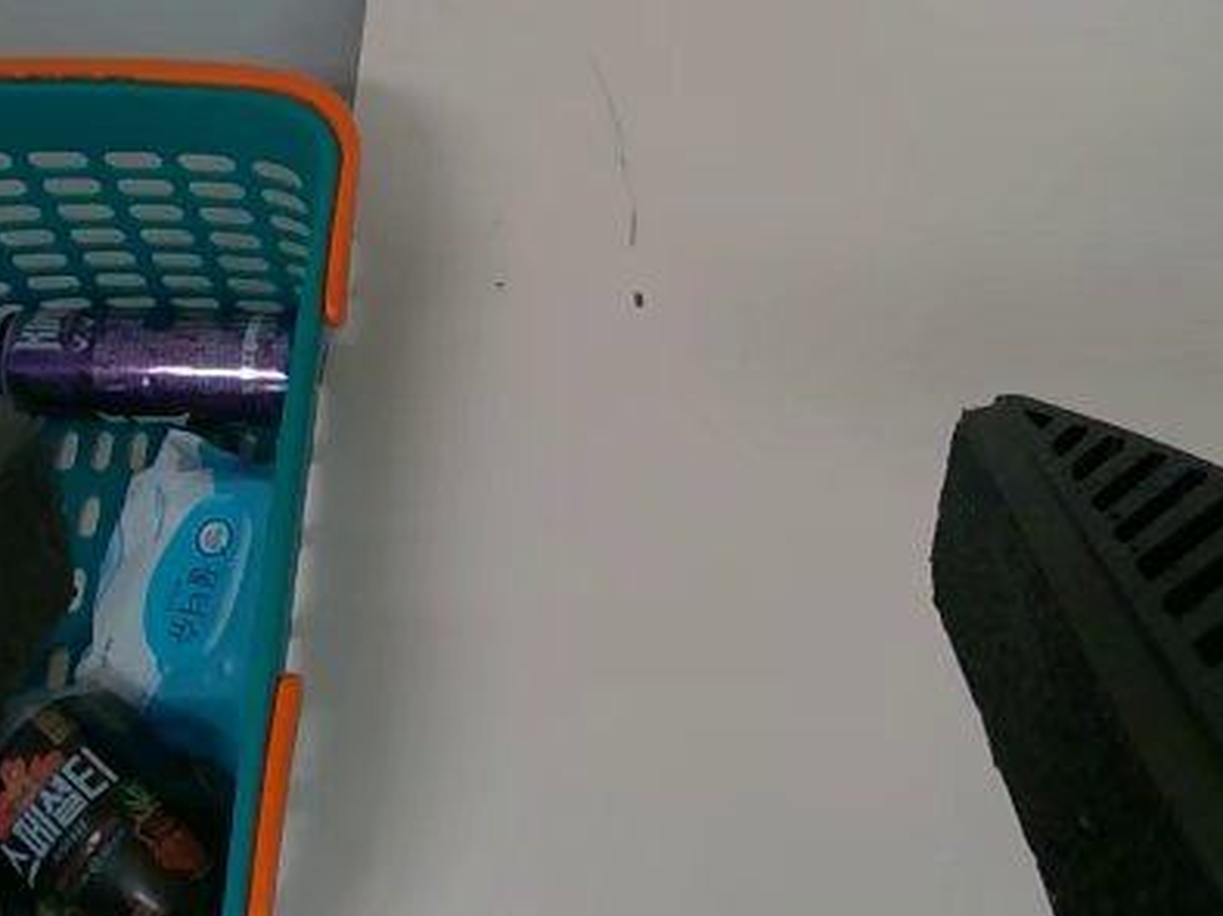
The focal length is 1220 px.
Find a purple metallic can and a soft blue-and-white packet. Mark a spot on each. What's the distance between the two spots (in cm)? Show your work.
Purple metallic can: at (141, 361), depth ≈ 58.3 cm
Soft blue-and-white packet: at (187, 579), depth ≈ 54.8 cm
Difference in the image plane ≈ 10.3 cm
Depth difference = 58.3 - 54.8 = 3.5 cm
Straight-line distance = √(difference in the image plane² + depth difference²) = √(10.3² + 3.5²) = 10.9 cm
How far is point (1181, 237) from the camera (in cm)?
52.0
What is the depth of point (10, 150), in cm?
53.3
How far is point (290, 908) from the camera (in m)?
0.396
